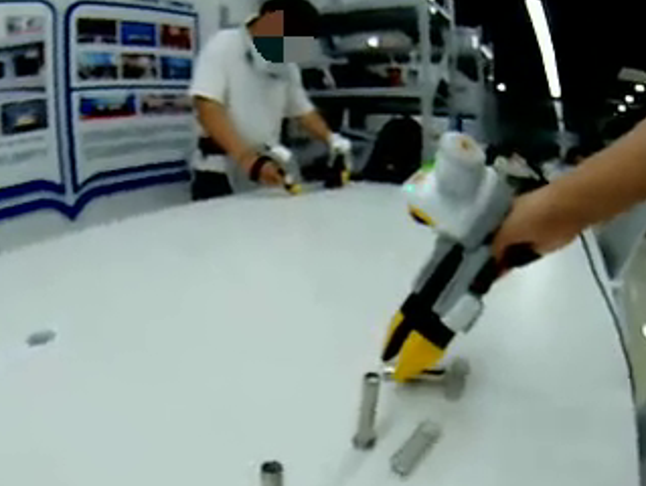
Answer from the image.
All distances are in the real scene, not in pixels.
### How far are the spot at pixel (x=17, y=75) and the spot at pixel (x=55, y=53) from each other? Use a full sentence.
The real-world distance between the spot at pixel (x=17, y=75) and the spot at pixel (x=55, y=53) is approximately 0.25 m.

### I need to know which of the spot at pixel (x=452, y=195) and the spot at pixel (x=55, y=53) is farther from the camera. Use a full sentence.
In this photo, of the spot at pixel (x=452, y=195) and the spot at pixel (x=55, y=53), the more distant one is the spot at pixel (x=55, y=53).

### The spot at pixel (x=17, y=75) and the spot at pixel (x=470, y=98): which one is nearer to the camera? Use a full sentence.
Of the spot at pixel (x=17, y=75) and the spot at pixel (x=470, y=98), the camera is closer to the spot at pixel (x=17, y=75).

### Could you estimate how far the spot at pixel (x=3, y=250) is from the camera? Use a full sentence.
The distance from the camera to the spot at pixel (x=3, y=250) comes out to 1.73 m.

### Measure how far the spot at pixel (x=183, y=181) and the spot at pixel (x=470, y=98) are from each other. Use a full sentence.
The 3D distance between the spot at pixel (x=183, y=181) and the spot at pixel (x=470, y=98) comes to 2.32 m.

